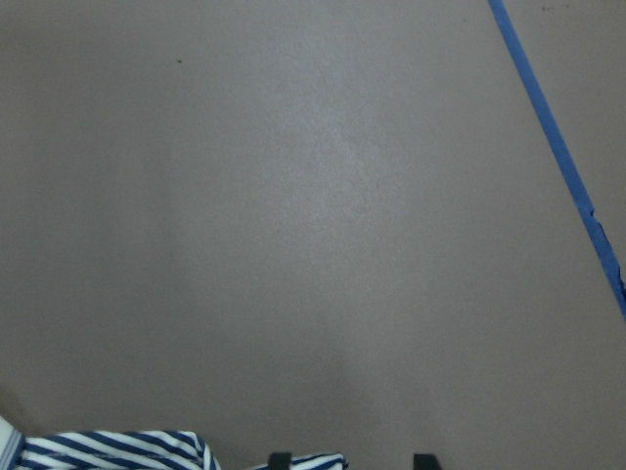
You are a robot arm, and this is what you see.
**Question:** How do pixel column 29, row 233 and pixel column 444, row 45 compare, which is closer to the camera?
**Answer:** Pixel column 29, row 233.

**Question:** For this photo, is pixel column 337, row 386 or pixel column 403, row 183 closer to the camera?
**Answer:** Pixel column 337, row 386.

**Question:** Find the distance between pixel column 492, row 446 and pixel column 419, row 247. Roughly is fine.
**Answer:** About 4 inches.

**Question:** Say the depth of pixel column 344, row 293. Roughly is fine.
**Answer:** About 10 inches.

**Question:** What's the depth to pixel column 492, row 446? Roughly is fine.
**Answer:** About 9 inches.

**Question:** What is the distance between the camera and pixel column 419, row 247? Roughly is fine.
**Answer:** About 10 inches.

